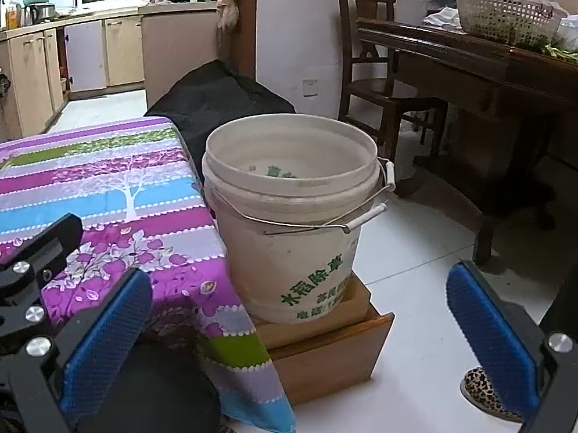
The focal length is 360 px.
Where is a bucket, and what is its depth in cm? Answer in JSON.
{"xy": [292, 187], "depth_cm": 40.1}
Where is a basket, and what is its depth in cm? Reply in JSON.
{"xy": [499, 16], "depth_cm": 65.9}
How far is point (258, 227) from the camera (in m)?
0.423
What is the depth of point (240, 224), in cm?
43.3
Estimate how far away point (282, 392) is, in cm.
40.2
